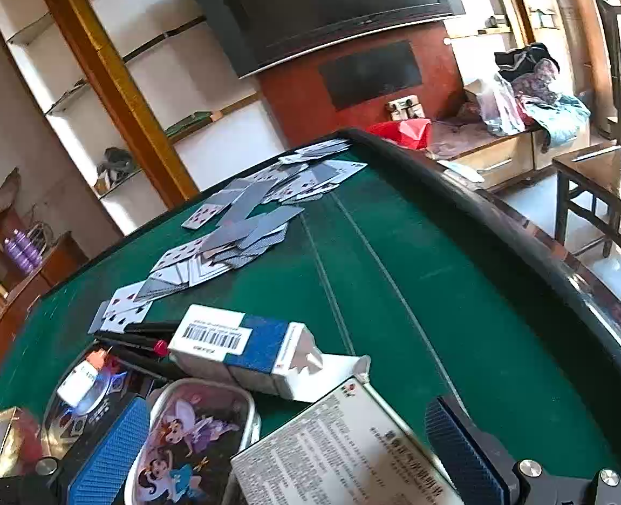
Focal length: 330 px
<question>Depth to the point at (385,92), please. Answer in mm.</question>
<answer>1540</answer>
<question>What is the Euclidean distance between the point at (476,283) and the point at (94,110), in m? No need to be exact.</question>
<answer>1.67</answer>
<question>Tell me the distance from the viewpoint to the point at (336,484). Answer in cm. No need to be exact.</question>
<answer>10</answer>
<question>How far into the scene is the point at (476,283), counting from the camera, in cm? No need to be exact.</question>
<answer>21</answer>
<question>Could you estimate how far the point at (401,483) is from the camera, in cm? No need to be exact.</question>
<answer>9</answer>
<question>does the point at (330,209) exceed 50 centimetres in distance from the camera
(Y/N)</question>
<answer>N</answer>
